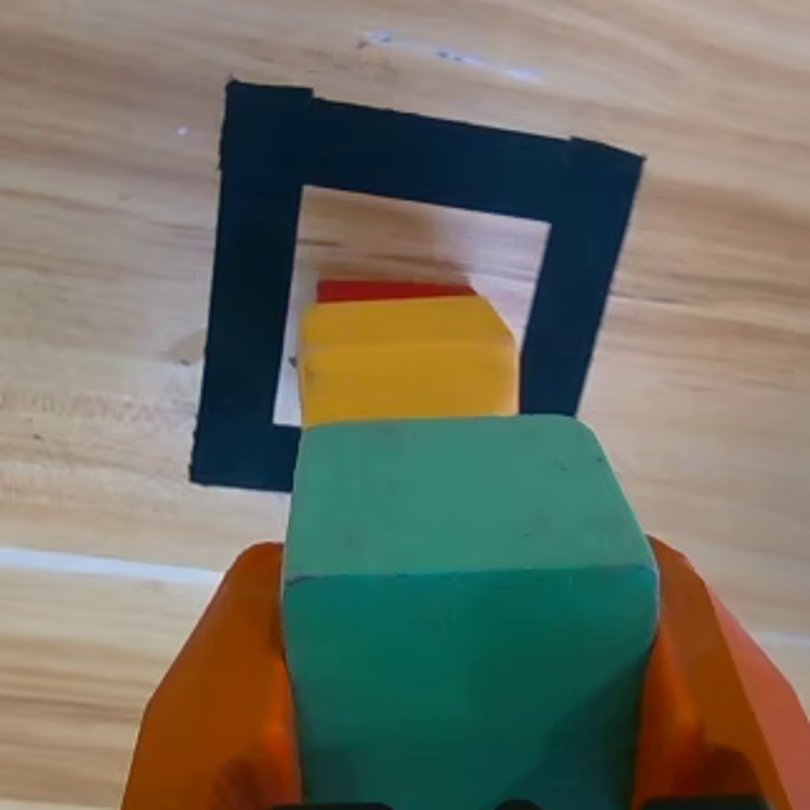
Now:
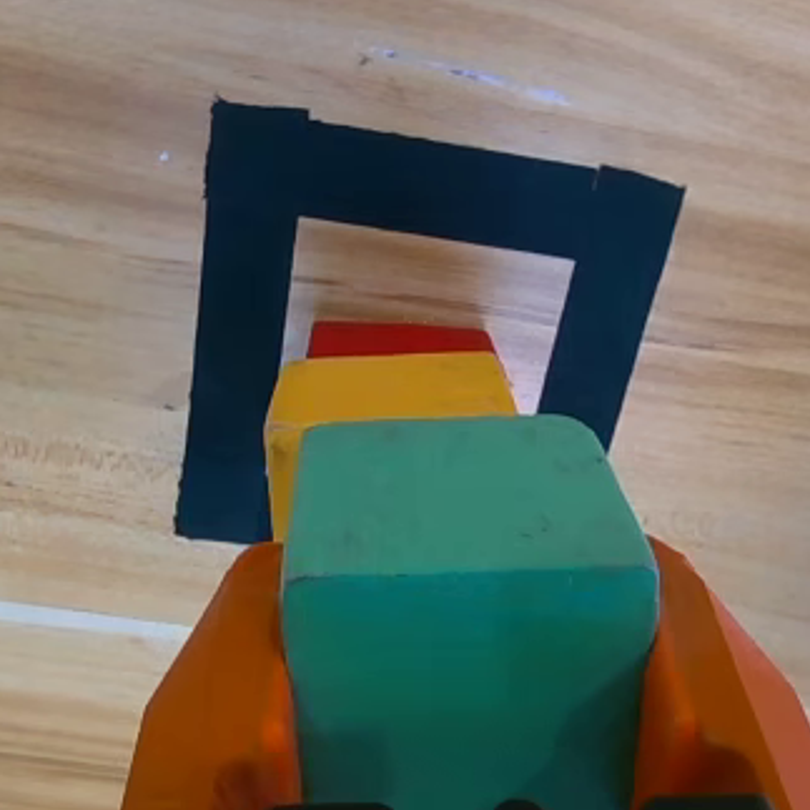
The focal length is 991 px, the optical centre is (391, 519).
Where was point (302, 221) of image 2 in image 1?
[306, 189]
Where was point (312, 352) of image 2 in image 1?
[317, 308]
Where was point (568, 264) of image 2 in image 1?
[544, 226]
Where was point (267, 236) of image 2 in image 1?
[275, 204]
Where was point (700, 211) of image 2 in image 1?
[659, 178]
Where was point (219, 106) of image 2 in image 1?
[233, 86]
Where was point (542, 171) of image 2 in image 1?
[520, 143]
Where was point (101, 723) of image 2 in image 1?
[121, 666]
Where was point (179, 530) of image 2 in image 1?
[193, 477]
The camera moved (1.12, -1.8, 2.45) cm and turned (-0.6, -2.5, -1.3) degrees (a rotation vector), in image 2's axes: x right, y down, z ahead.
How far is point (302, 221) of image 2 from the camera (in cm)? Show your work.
Same point in image 1: (306, 189)
Lens distortion: small
With the camera's turn undone = (306, 189) rotated by (0.6, 2.5, 1.3) degrees = (357, 177)
Disparity in x = 357 - 302 = 55 px
Pixels from centre = 357 - 391 = -34 px
Depth = (focal length * move right - pixels from centre * move ahead) / disparity = (991 * 1.12 - (-34) * 2.45) / 55 = (1109.92 - (-83.3)) / 55 = 1193.22 / 55 = 21.7 cm
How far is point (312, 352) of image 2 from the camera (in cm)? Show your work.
Same point in image 1: (317, 308)
Lens distortion: small
With the camera's turn undone = (317, 308) rotated by (0.6, 2.5, 1.3) degrees = (365, 296)
Disparity in y = 296 - 352 = -56 px
Pixels from centre = 296 - 519 = -223 px
Depth = (focal length * move down - pixels from centre * move ahead) / disparity = (991 * (-1.8) - (-223) * 2.45) / (-56) = (-1783.8 - (-546.35)) / (-56) = -1237.45 / (-56) = 22.1 cm
